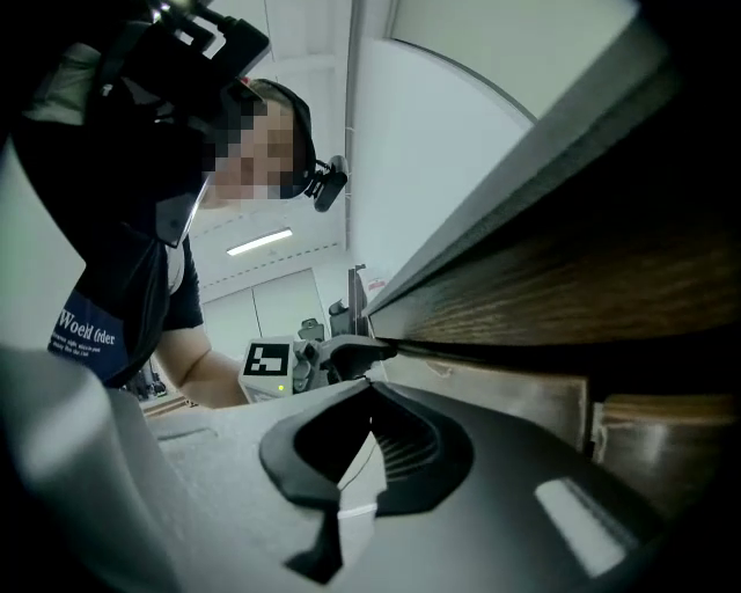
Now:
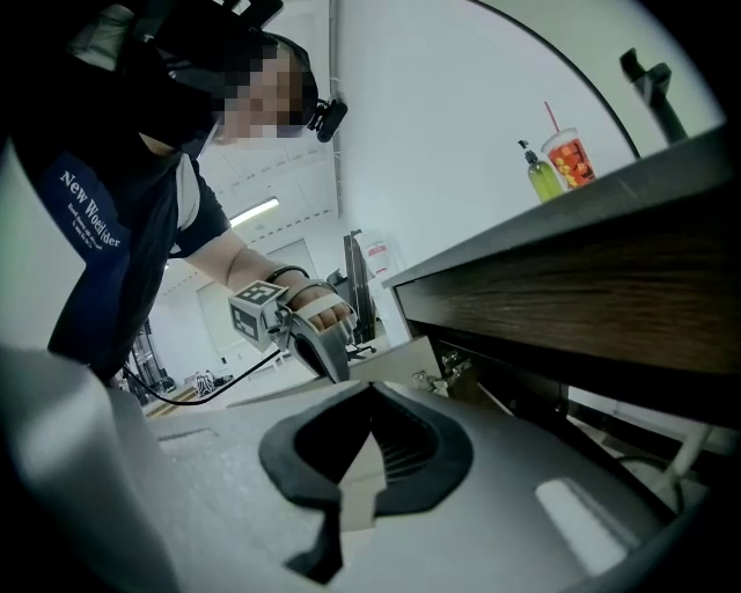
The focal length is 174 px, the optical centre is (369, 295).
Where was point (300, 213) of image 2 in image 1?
[310, 244]
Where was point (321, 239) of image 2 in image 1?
[328, 269]
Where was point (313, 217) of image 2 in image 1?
[322, 248]
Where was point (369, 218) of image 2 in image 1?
[372, 254]
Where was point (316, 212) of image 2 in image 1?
[325, 244]
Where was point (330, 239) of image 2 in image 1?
[336, 270]
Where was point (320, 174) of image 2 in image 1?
[331, 210]
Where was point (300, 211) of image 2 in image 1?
[310, 242]
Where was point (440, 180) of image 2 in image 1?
[429, 230]
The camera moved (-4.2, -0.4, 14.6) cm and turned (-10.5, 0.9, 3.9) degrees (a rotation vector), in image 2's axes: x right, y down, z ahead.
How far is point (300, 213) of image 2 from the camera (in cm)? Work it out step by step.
Match in image 1: (310, 244)
Lens distortion: too large to triangulate
Depth ~ 356.6 cm
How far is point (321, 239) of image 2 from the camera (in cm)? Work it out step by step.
Match in image 1: (328, 269)
Lens distortion: small
Corrected for the turn = (328, 269) rotated by (10.5, -0.9, -3.9) degrees = (320, 238)
Shift in x = 320 - 321 = -1 px, too small to triangulate
Depth ~ 399.3 cm
